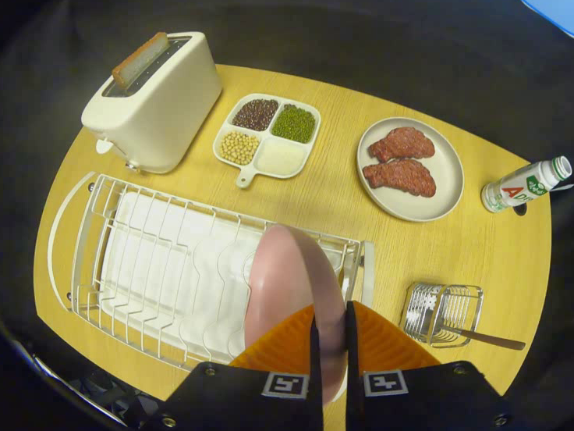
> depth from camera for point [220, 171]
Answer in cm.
approximately 38.9 centimetres
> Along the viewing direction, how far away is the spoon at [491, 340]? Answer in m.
approximately 0.197 metres
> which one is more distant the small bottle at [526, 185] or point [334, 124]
point [334, 124]
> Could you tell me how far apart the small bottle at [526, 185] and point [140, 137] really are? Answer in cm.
approximately 56.1 centimetres
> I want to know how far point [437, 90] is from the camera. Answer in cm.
approximately 37.1 centimetres
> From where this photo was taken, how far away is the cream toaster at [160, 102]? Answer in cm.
approximately 27.5 centimetres
